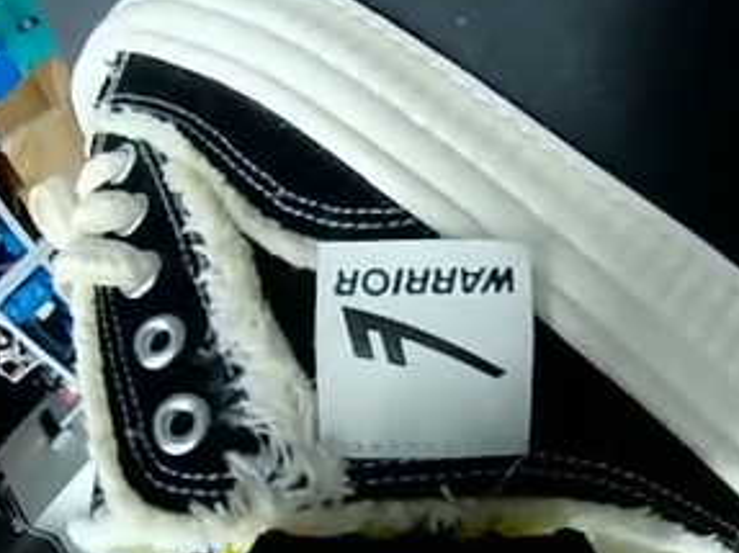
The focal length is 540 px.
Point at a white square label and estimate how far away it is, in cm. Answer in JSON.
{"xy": [420, 322], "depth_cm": 8.8}
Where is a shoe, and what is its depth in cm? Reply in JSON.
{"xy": [266, 124], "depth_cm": 10.5}
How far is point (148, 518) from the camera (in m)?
0.07
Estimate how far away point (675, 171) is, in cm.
8.9
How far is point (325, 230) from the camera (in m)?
0.10
